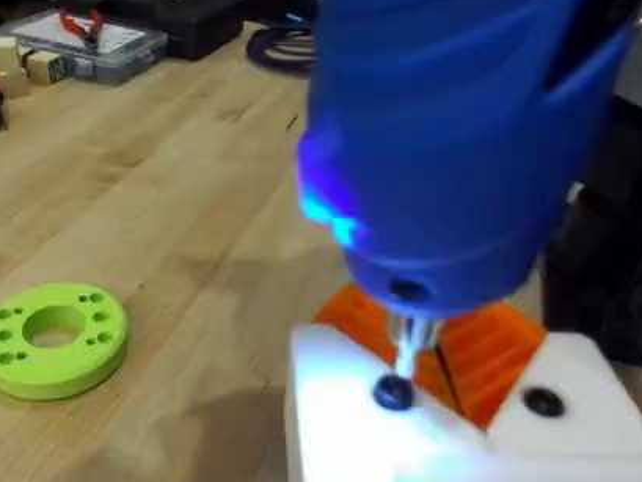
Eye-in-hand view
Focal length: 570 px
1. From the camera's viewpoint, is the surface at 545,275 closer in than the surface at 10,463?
no
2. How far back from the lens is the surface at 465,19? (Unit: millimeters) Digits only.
86
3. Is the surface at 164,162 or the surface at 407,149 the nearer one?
surface at 407,149
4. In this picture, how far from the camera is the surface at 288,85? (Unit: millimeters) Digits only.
758
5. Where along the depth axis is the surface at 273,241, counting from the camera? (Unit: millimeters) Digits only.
478
